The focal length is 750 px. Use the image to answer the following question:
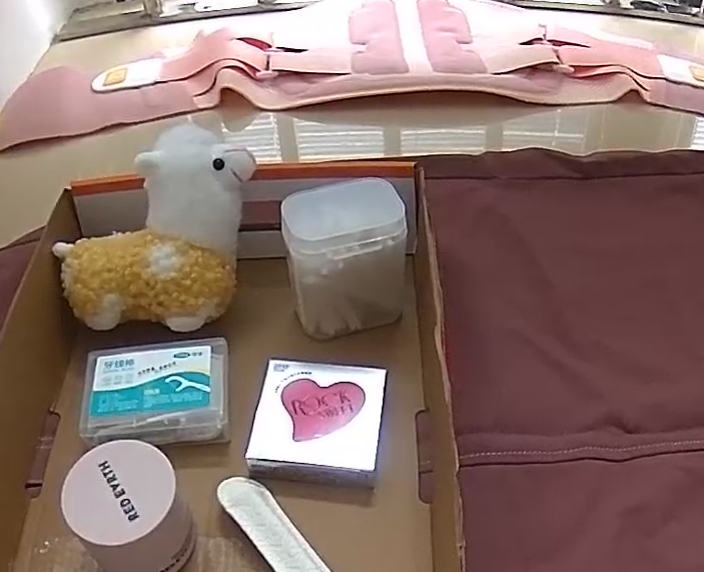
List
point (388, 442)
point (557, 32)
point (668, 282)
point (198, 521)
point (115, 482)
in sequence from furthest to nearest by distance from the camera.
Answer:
point (557, 32) > point (668, 282) > point (388, 442) > point (198, 521) > point (115, 482)

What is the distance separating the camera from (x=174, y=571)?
0.334m

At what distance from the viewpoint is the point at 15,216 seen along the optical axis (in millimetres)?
570

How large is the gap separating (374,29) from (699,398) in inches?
19.78

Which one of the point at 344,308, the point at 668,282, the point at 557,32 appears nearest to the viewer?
the point at 344,308

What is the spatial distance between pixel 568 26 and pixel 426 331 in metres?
0.513

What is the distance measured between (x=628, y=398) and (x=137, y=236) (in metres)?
0.297

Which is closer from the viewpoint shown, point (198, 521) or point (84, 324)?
point (198, 521)

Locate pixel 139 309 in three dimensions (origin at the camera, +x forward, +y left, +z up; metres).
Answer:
(0.421, 0.122, -0.011)

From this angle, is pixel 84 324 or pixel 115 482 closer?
pixel 115 482

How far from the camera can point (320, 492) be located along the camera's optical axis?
0.368 metres

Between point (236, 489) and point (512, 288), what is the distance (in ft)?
0.722

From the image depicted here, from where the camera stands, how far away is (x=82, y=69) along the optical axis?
0.740 m

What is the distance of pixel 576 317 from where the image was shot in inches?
17.84

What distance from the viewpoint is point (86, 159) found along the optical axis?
0.621 metres

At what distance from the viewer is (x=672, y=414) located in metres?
0.399

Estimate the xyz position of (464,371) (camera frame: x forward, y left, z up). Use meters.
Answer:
(0.422, -0.064, -0.047)

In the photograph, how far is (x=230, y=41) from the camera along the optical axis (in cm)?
70.8

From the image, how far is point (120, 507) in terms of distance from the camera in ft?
1.008

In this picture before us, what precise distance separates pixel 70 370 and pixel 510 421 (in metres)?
0.261

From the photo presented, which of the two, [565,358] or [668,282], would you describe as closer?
[565,358]

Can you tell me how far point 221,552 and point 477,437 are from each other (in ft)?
0.482

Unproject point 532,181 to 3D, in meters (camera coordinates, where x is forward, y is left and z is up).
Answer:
(0.550, -0.135, 0.082)
